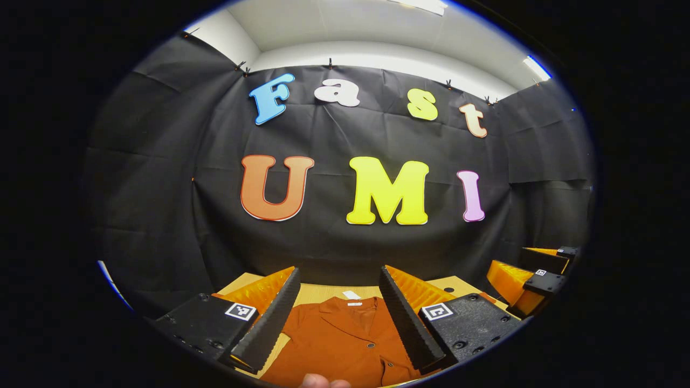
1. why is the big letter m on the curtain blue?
it isn't blue, the letter m is yellow.
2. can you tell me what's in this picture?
a fisheye view of a rusty orange garment on a table between black and orange gripper fingers, with colourful letters spelling "fast umi" on a black curtain behind.
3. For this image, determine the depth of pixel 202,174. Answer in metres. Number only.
0.626
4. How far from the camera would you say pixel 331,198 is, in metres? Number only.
0.667
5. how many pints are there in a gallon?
8 pints
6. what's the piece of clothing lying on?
a pale table
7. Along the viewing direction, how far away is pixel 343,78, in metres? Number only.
0.731
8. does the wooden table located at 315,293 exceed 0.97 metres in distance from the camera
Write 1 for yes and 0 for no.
0
